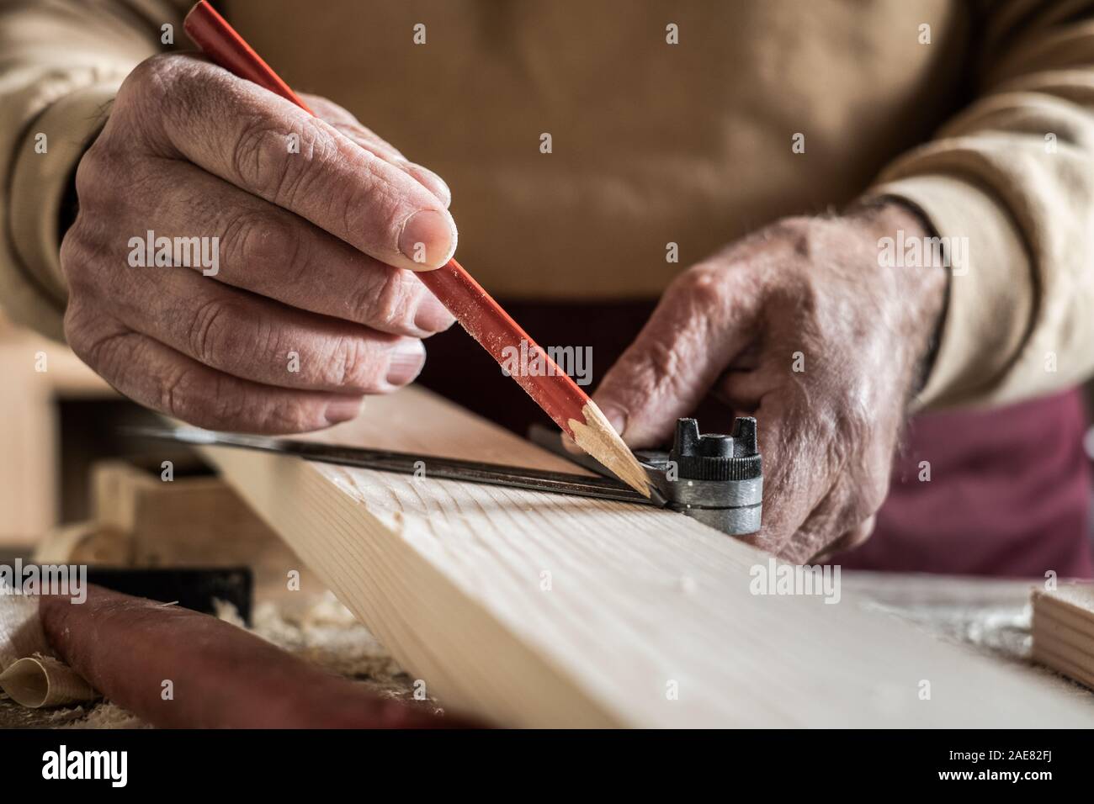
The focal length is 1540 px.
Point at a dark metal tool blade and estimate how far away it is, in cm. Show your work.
Pixel: (404, 462)
Edges: (128, 426), (657, 501)
Span in the image = sqrt((657 - 128)^2 + (501 - 426)^2) = 534 px
Actual span ≈ 14.5 cm
Depth = focal length * actual span / span in the image = 1540 * 14.5 / 534 = 41.8 cm
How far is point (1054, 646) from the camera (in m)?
0.394
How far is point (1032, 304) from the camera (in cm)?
50.0
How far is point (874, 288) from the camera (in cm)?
44.7
